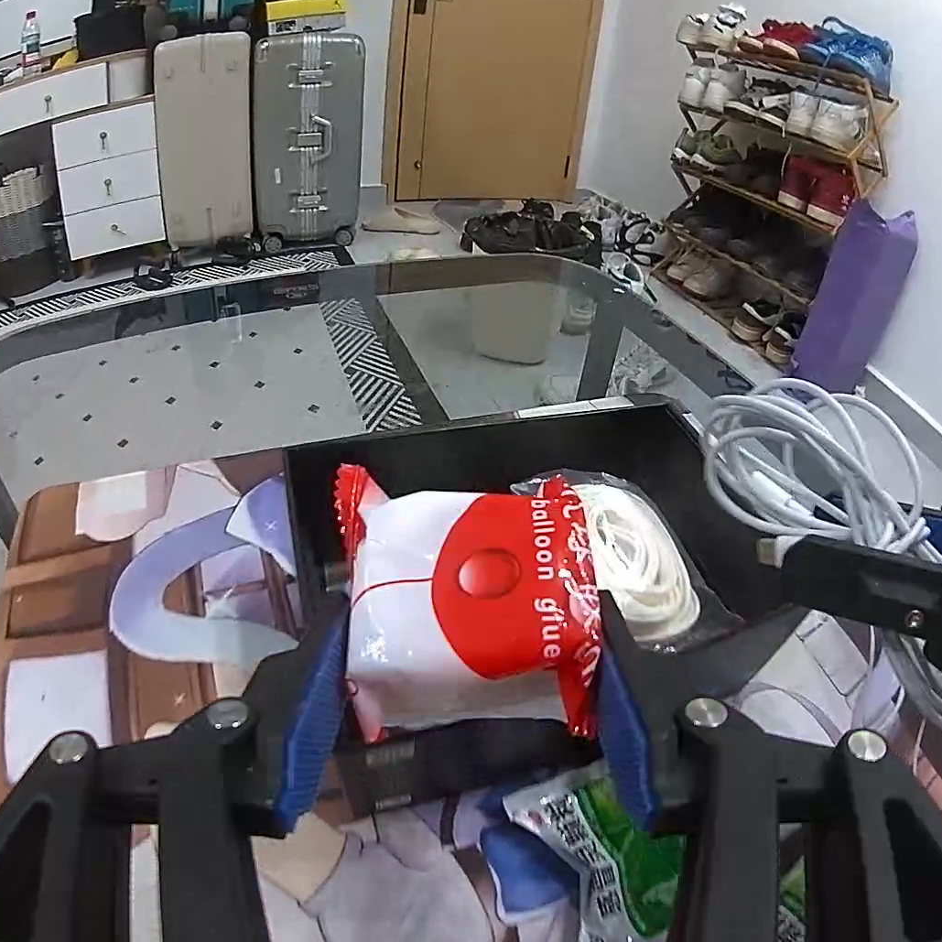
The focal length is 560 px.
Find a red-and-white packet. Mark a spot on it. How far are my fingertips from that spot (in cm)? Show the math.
Where the fingertips would meet: at (469, 606), depth ≈ 13.1 cm
Red-and-white packet: at (474, 600), depth ≈ 10.3 cm
Ahead = object depth - fingertip depth = 10.3 - 13.1 = -2.8 cm
Right of the fingertips ≈ 0.1 cm
Down from the fingertips ≈ -0.8 cm
Straight-line distance = √(ahead² + right² + down²) = √((-2.8)² + 0.1² + (-0.8)²) = 2.9 cm
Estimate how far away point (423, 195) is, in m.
2.27
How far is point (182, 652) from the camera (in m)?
0.21
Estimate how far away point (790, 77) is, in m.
1.16
